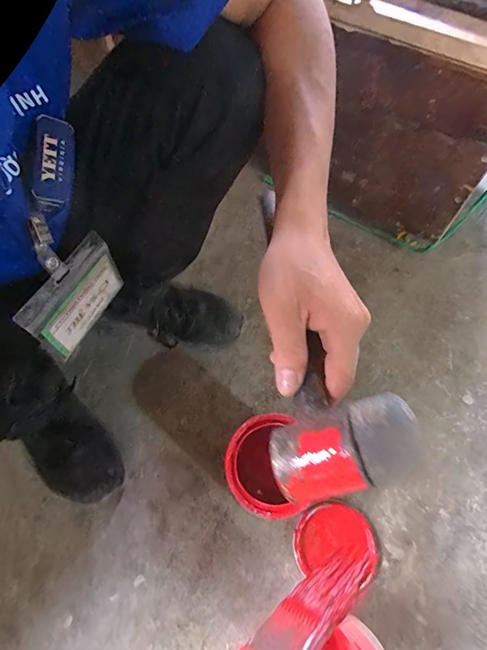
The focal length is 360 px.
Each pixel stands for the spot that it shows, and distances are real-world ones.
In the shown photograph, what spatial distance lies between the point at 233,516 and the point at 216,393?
6.64 inches

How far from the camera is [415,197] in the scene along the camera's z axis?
1.920ft

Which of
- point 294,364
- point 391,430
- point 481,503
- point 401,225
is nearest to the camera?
point 391,430

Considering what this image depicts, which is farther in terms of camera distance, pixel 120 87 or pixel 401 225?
pixel 401 225

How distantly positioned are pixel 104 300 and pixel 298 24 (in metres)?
0.284

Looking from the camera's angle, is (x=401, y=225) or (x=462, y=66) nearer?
(x=462, y=66)

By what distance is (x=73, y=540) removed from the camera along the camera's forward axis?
0.459 metres

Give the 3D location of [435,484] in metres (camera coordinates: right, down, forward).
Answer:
(0.263, 0.219, 0.487)

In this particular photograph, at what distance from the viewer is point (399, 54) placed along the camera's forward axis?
1.541ft

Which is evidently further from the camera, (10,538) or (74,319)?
(10,538)

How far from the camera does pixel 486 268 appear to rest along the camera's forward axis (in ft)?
2.174

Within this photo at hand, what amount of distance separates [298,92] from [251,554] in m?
0.501

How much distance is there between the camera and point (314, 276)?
0.226m

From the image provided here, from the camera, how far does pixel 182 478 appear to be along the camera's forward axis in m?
0.493

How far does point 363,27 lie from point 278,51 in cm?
31.3

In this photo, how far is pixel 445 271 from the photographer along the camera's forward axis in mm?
647

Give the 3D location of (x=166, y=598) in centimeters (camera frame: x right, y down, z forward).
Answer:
(-9.3, 32.9, 42.9)

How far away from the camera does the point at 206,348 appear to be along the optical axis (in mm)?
573

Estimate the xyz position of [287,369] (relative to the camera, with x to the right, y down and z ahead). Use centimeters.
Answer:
(2.8, 2.8, 22.8)

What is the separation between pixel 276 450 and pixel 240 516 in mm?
323

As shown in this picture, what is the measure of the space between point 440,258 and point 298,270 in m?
0.556

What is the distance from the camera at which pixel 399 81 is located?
493mm

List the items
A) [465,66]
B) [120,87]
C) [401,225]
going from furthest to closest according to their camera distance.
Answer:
[401,225], [465,66], [120,87]
